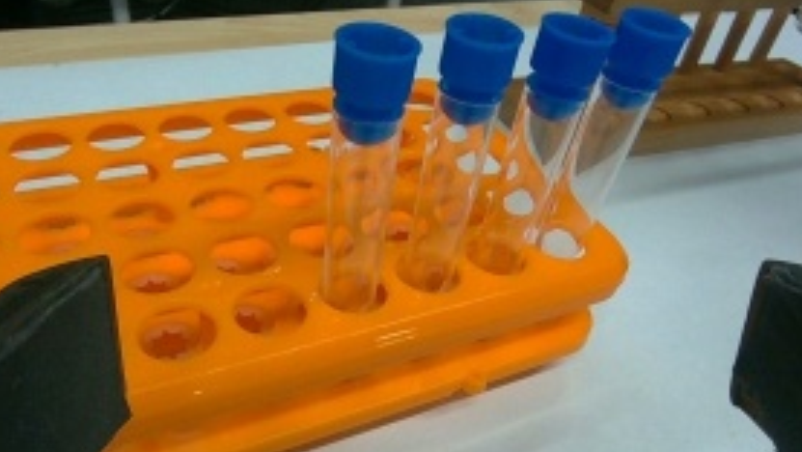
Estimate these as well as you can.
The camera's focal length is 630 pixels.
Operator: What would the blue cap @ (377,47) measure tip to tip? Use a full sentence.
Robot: The real-world length of the blue cap @ (377,47) comes to approximately 2.2 cm.
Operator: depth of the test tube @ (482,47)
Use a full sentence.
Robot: In camera coordinates, the test tube @ (482,47) has a depth of 12.3 cm.
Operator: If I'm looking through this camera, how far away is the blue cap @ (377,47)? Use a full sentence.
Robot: In camera coordinates, the blue cap @ (377,47) has a depth of 11.8 cm.
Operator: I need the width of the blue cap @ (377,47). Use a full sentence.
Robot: Measured across, the blue cap @ (377,47) comes to 1.4 cm.
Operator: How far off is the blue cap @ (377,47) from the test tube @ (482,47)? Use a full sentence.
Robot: The test tube @ (482,47) and the blue cap @ (377,47) sit about 2.1 cm from each other.
